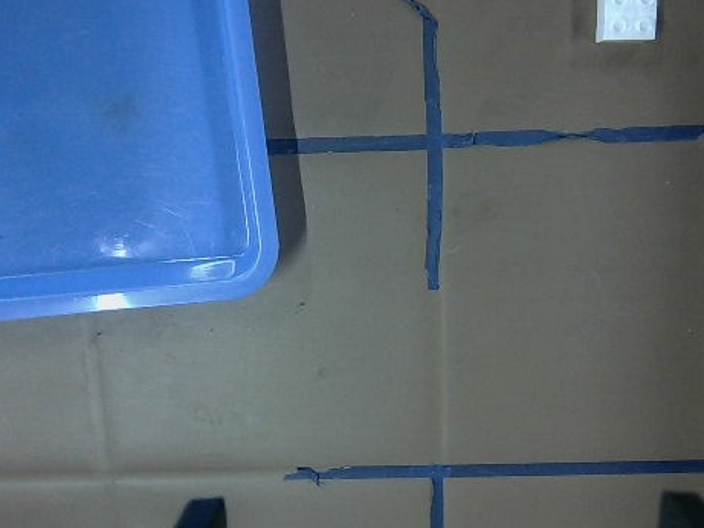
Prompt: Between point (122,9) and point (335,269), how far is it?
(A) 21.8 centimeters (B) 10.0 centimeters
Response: (A) 21.8 centimeters

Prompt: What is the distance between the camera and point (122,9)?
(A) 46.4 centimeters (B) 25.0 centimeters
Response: (A) 46.4 centimeters

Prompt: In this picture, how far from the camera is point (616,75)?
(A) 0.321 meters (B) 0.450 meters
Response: (B) 0.450 meters

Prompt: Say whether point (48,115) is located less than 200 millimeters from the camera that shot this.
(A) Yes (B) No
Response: (B) No

